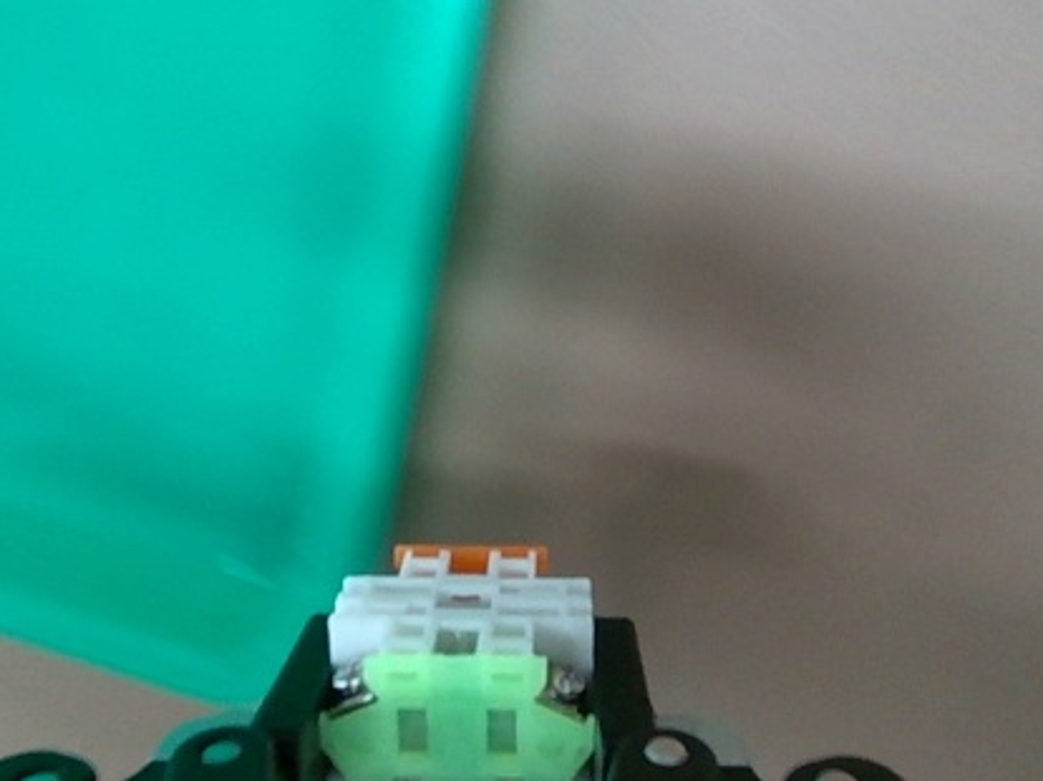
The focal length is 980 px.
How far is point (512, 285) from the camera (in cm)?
25.5
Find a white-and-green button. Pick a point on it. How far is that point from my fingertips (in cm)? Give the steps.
Where the fingertips would meet: pixel (468, 672), depth ≈ 16.4 cm
White-and-green button: pixel (459, 696), depth ≈ 12.7 cm
Forward = object depth - fingertip depth = 12.7 - 16.4 = -3.7 cm
Right of the fingertips ≈ 0.1 cm
Down from the fingertips ≈ -1.1 cm
Total distance = sqrt(forward^2 + right^2 + down^2) = sqrt((-3.7)^2 + 0.1^2 + (-1.1)^2) = 3.9 cm
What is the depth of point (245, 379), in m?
0.28
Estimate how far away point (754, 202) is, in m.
0.24
